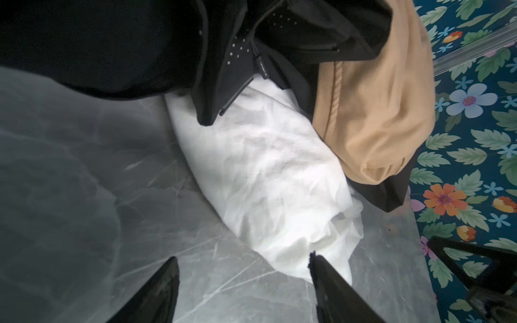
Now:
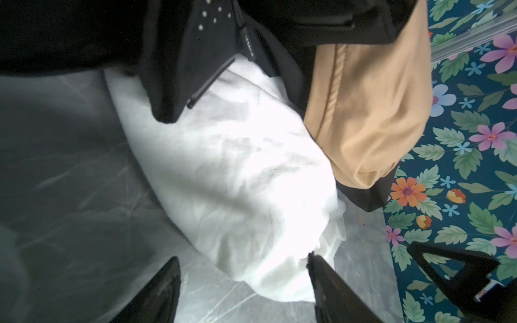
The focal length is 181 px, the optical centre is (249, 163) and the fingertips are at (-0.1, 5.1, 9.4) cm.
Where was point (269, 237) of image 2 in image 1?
[281, 216]
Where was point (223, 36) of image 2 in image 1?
[244, 64]
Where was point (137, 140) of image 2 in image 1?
[185, 140]
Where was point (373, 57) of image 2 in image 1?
[364, 69]
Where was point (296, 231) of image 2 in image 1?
[304, 214]
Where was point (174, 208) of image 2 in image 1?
[208, 188]
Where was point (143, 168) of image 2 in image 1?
[187, 160]
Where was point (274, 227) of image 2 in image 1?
[285, 208]
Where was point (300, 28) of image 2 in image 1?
[303, 52]
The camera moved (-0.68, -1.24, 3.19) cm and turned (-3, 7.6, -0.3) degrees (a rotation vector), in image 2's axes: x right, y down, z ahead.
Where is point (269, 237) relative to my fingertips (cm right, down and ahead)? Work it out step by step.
Match in image 1: (281, 216)
Lens distortion: small
Corrected for the turn = (281, 216) rotated by (3, -7.6, 0.3) degrees = (256, 205)
Shift in y = 205 - 237 = -32 px
Pixels from centre = 205 - 163 = 42 px
Depth = (focal length * move down - pixels from centre * move ahead) / shift = (181 * (-1.24) - 42 * 3.19) / (-32) = (-224.44 - 133.98) / (-32) = -358.42 / (-32) = 11.2 cm
Right of the camera ≈ 1.3 cm
Down from the camera ≈ 4.3 cm
Offset = (right, down, depth) - fingertips = (1.3, 4.3, 11.2) - (-0.1, 5.1, 9.4) = (1.4, -0.8, 1.8) cm
Is that point where the fingertips would close? no
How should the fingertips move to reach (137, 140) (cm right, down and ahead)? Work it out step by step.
Match in image 1: (185, 140)
Lens distortion: small
Corrected for the turn = (185, 140) rotated by (3, -7.6, 0.3) degrees = (156, 128)
Shift in x = 156 - 137 = 19 px
Pixels from centre = 156 - 249 = -93 px
Depth = (focal length * move right - pixels from centre * move ahead) / shift = (181 * (-0.68) - (-93) * 3.19) / 19 = (-123.08 - (-296.67)) / 19 = 173.59 / 19 = 9.1 cm
Right of the camera = (x - centre x) * depth / focal length = (137 - 249) * 9.1 / 181 = -5.6 cm
Down from the camera = (y - centre y) * depth / focal length = (140 - 163) * 9.1 / 181 = -1.2 cm
Offset = (right, down, depth) - fingertips = (-5.6, -1.2, 9.1) - (-0.1, 5.1, 9.4) = (-5.5, -6.3, -0.3) cm
Is that point where the fingertips would close? no
